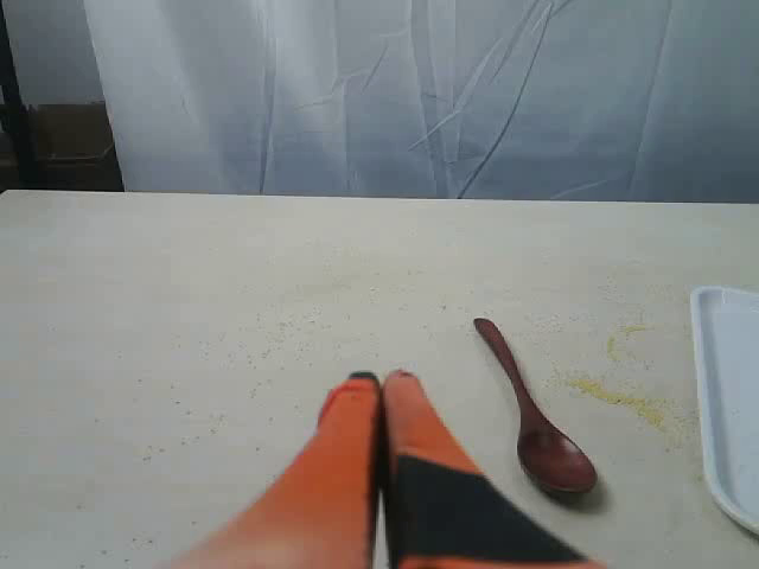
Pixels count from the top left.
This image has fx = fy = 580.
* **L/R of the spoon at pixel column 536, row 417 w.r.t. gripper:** Right.
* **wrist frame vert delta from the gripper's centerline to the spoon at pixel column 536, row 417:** Down 15.0 cm.
